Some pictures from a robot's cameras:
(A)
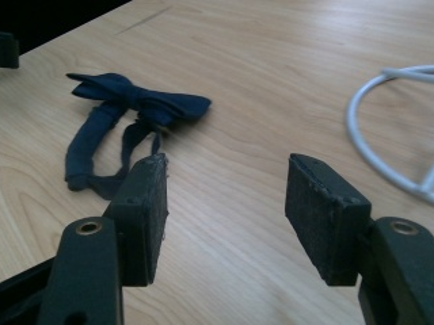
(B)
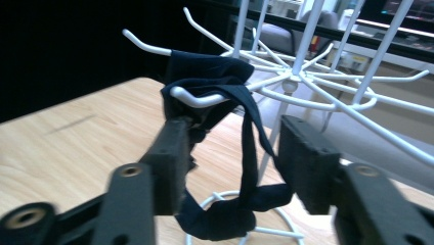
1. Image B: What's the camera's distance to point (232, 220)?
It's roughly 10.6 centimeters from the lens.
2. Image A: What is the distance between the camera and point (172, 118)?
Looks like 20.5 centimeters.
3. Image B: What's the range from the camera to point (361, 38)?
Maybe 88.5 centimeters.
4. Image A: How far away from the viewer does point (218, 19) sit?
33.9 centimeters from the camera.
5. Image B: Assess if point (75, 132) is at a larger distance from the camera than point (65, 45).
no
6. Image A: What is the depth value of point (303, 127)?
The camera is 21.0 centimeters from point (303, 127).
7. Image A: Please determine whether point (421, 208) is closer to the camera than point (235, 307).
no
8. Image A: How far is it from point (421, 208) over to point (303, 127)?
Straight line: 8.4 centimeters.
